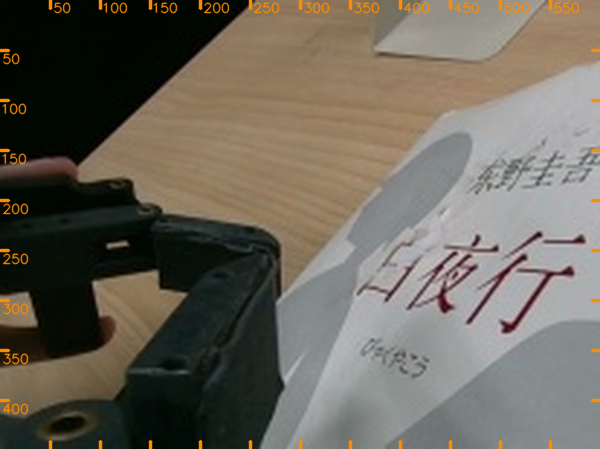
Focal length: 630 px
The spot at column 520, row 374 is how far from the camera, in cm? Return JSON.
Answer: {"result_cm": 8.9}
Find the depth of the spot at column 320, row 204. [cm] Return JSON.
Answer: {"result_cm": 27.5}
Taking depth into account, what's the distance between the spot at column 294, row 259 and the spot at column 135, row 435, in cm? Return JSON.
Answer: {"result_cm": 18.3}
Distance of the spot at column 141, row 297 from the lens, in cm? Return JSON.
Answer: {"result_cm": 31.1}
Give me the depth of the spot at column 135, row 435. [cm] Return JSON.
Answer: {"result_cm": 7.8}
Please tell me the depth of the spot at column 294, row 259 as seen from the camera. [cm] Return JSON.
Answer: {"result_cm": 26.0}
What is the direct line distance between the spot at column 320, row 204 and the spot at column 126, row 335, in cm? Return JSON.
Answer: {"result_cm": 10.6}
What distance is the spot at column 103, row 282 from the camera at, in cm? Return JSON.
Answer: {"result_cm": 34.0}
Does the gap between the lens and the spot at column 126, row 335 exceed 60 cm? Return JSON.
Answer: {"result": false}
